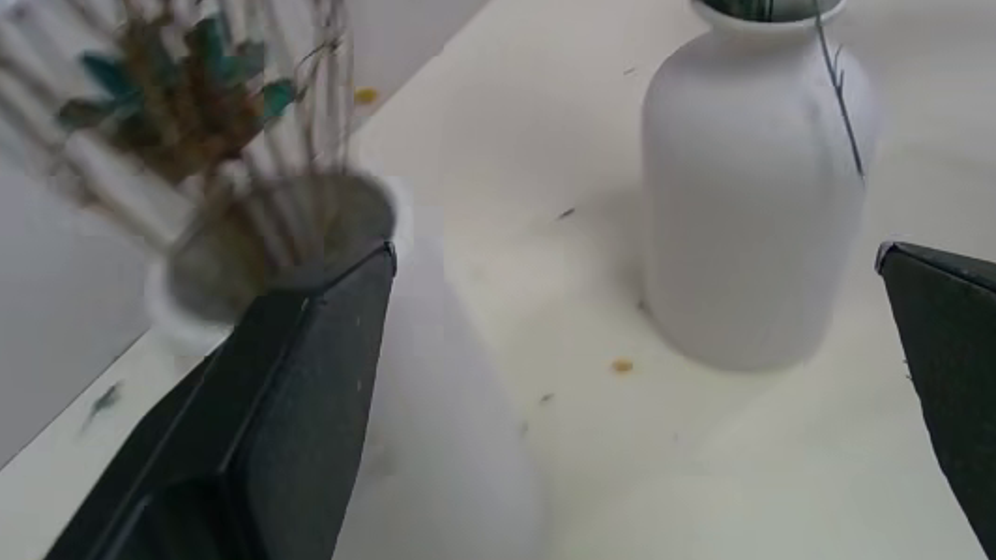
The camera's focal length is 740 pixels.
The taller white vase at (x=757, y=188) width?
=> 6.5 cm
